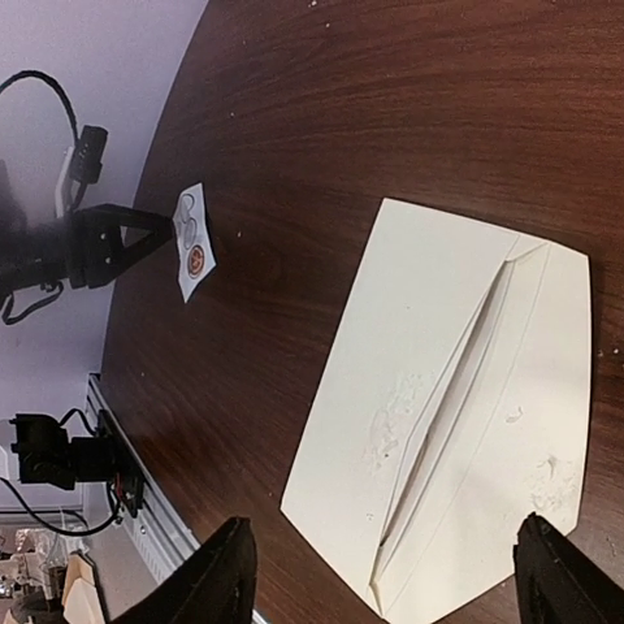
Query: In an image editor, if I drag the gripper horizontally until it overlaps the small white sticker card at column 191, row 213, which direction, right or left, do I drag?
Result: left
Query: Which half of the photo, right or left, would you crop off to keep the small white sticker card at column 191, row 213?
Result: right
